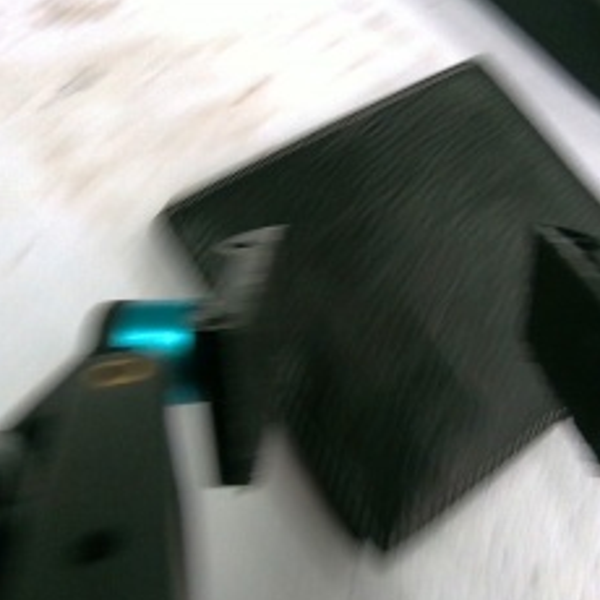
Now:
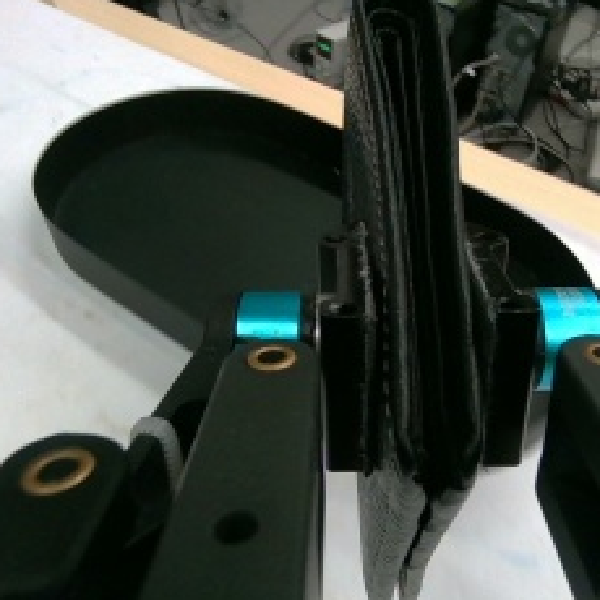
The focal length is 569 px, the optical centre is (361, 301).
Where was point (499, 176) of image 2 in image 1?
out of view
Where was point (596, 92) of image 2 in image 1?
out of view
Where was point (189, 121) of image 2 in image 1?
out of view
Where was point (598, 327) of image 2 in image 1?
on the gripper
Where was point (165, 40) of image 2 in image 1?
out of view
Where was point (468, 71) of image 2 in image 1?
out of view
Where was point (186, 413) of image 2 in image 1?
on the gripper
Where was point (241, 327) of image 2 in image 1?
on the gripper
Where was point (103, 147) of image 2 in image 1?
out of view
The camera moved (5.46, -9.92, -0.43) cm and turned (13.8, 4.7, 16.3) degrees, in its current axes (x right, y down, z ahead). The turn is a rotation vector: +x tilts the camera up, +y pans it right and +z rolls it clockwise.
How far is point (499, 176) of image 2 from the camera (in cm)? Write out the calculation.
Same point in image 1: out of view, so can't triangulate
Depth by eye ~ 39.9 cm
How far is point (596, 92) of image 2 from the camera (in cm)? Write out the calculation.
Same point in image 1: out of view, so can't triangulate
Depth by eye ~ 180.3 cm
